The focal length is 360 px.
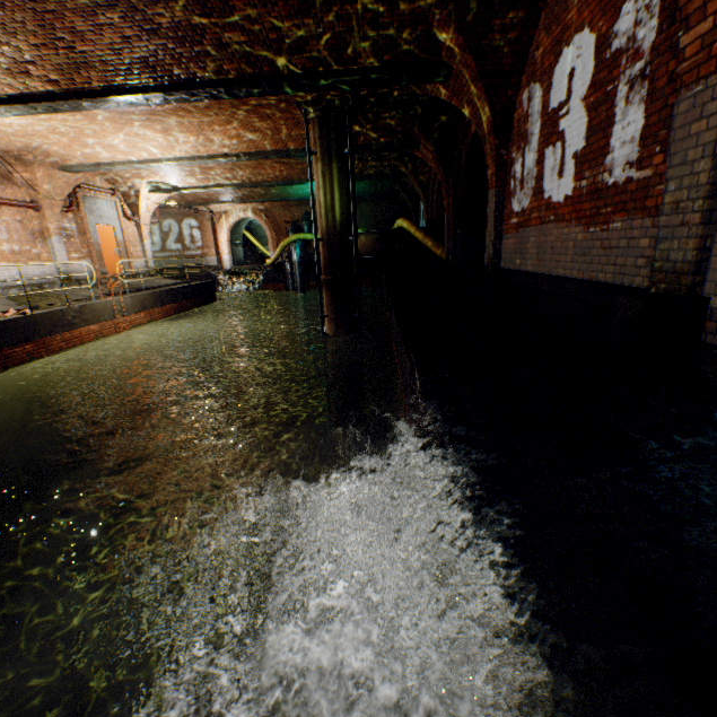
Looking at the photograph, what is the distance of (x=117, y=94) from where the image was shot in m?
7.00

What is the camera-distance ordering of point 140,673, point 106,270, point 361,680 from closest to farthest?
point 361,680 < point 140,673 < point 106,270

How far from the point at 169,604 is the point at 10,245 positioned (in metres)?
12.1

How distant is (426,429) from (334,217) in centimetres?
857

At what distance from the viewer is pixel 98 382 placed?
39.6ft

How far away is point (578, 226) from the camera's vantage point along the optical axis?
4.67 meters

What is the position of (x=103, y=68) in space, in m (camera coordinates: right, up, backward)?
(-4.56, 5.19, -6.46)

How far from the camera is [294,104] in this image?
29.5 feet

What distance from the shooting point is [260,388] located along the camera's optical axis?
728 inches

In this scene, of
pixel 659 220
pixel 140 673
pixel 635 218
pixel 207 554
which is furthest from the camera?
pixel 207 554

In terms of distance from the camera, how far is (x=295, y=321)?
82.5ft

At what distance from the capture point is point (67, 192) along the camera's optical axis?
42.8ft

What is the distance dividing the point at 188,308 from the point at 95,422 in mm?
7602

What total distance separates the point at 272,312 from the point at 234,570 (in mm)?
20139

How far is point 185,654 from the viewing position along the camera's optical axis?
626 centimetres

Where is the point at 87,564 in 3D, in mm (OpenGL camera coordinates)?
(-6060, -4593, -8061)

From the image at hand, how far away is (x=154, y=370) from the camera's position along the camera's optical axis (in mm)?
15055

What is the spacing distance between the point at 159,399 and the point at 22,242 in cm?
696

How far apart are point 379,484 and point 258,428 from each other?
6.64m

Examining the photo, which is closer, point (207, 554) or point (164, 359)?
point (207, 554)

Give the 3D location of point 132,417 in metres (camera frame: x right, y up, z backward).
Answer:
(-8.37, -2.17, -13.37)

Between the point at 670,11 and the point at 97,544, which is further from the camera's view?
the point at 97,544
